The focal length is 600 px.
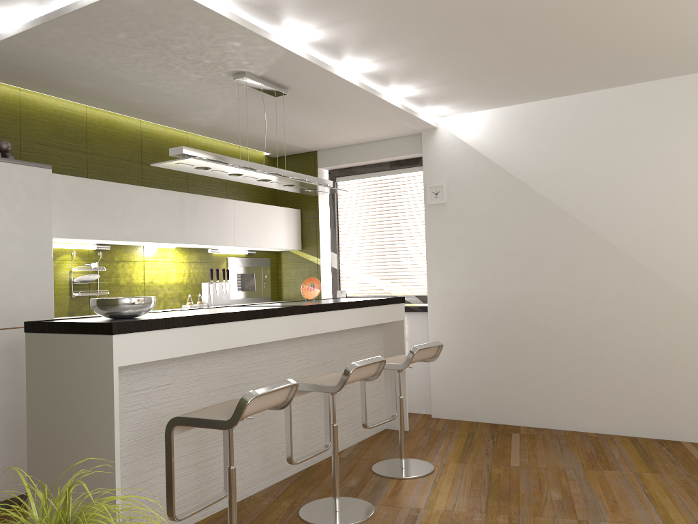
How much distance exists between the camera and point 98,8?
2.99 metres

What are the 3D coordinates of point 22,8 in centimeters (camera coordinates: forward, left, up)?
(315, 170, 132)

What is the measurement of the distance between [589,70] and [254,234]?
321cm

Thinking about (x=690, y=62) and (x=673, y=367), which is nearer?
(x=690, y=62)

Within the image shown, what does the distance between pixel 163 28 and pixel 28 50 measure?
35.1 inches

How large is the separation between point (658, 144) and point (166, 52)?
11.9ft

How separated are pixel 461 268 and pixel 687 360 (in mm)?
1905

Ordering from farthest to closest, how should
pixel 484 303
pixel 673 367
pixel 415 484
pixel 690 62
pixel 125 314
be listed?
pixel 484 303 → pixel 673 367 → pixel 690 62 → pixel 415 484 → pixel 125 314

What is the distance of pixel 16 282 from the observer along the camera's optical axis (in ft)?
12.0

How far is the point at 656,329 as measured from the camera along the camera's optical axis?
464 centimetres

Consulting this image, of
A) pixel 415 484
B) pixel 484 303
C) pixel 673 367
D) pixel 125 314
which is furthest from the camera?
pixel 484 303

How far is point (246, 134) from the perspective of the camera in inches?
220

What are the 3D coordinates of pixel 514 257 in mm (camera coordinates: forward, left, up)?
(5204, -1423, 38)

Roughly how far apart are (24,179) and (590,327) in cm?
424

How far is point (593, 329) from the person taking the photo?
16.0 ft

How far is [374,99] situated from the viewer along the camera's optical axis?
15.2 ft

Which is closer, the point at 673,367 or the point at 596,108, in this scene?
the point at 673,367

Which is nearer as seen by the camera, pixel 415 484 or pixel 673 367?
pixel 415 484

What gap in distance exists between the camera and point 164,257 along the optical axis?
17.2 feet

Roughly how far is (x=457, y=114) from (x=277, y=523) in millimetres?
3788

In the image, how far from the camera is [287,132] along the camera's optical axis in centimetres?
558

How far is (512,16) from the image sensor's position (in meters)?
3.44

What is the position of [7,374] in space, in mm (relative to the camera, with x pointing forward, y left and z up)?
(3578, 2024, -664)
